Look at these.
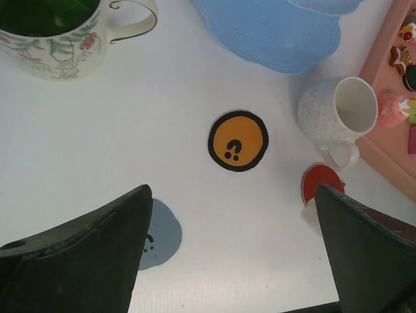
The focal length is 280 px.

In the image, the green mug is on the left.
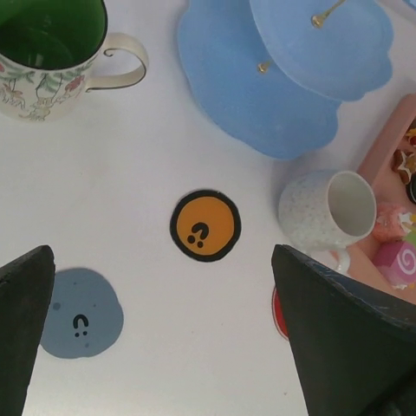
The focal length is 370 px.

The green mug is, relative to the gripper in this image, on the left.
